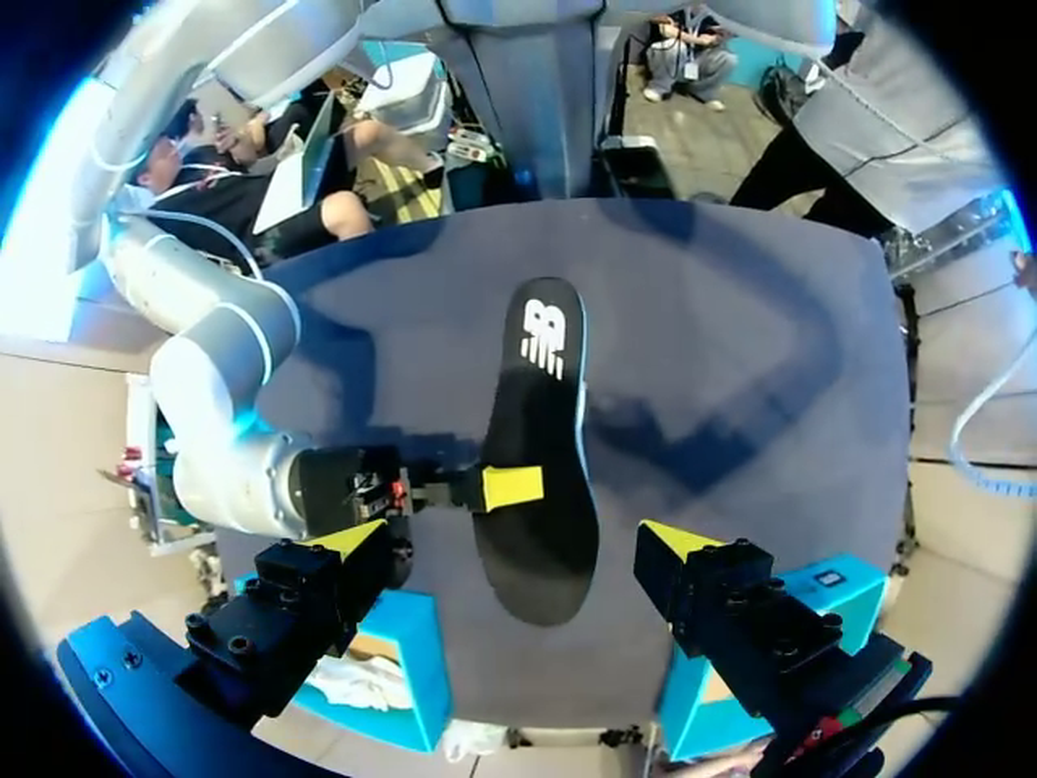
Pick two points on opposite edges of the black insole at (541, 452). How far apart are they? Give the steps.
Actual size ≈ 6.5 cm
Opposite edges: (482, 452), (579, 452)
Apparent size = 579 − 482 = 97 px
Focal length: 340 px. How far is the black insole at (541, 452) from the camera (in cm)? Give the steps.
Depth = focal length × actual size ÷ apparent size = 340 × 6.5 ÷ 97 = 22.8 cm
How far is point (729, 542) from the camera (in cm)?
42.0
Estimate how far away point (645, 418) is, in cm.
45.7
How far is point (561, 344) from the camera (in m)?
0.234
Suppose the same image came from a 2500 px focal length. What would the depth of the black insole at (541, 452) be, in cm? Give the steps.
Depth = focal length × actual size ÷ apparent size = 2500 × 6.5 ÷ 97 = 167.5 cm
